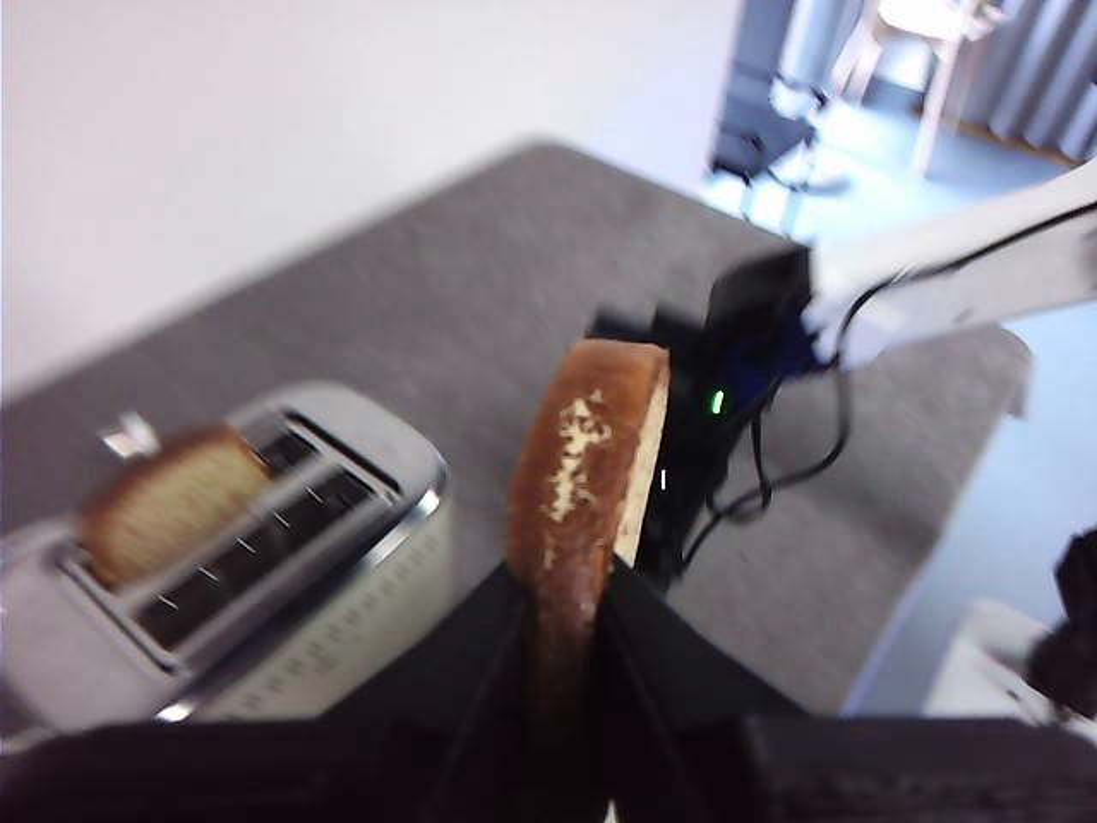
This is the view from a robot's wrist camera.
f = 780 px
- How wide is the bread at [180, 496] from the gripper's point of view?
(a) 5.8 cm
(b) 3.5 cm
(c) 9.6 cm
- (a)
